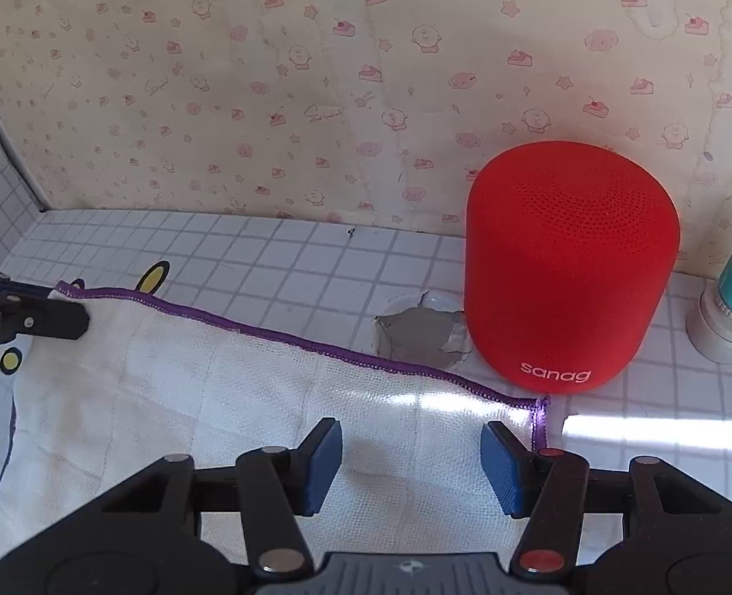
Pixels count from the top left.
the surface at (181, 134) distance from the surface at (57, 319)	0.129 meters
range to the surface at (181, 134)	0.242 meters
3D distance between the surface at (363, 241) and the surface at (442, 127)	0.081 meters
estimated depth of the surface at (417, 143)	0.196 meters
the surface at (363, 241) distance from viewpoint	0.242 meters
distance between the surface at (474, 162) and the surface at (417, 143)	0.028 meters
